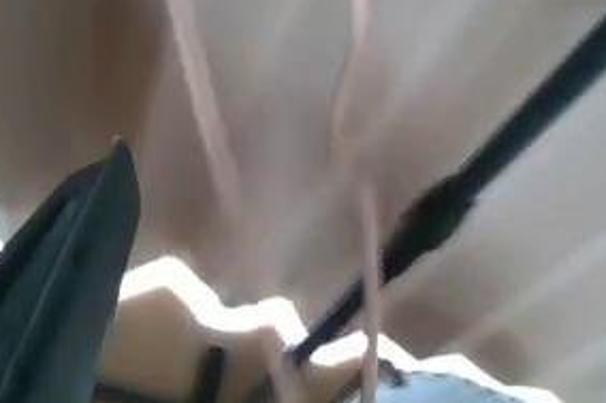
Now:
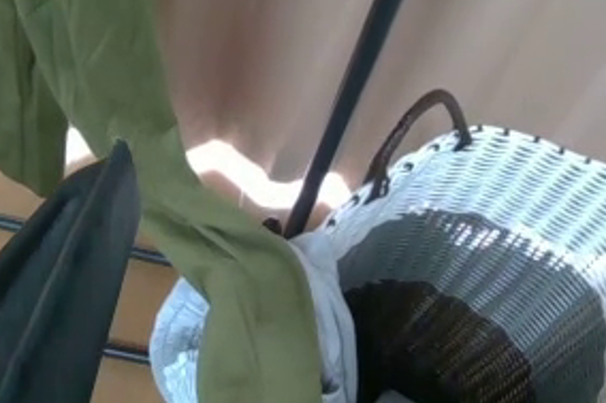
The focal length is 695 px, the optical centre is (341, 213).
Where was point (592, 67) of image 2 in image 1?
[537, 261]
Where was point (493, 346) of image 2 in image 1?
out of view
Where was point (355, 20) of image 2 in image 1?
[313, 201]
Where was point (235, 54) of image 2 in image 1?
[193, 207]
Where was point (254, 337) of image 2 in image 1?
out of view
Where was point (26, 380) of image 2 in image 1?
on the gripper
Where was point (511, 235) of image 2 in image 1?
out of view
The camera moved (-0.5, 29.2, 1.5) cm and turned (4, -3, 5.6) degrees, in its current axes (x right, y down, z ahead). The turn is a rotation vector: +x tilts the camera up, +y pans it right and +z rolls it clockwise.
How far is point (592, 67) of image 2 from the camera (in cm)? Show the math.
In image 1: (537, 261)
Lens distortion: small
Without the rotation = (537, 261) rotated by (-4, 3, -5.6) degrees = (585, 290)
Parallax in y = 290 - 67 = 223 px
Pixels from centre = 290 - 213 = 77 px
Depth = (focal length · move down - pixels from centre · move ahead) / parallax = (695 · 29.2 - 77 · 1.5) / 223 = (20294 - 115.5) / 223 = 20178.5 / 223 = 90.5 cm
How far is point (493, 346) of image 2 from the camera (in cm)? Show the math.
In image 1: out of view, so can't triangulate
Depth ≈ 94.6 cm
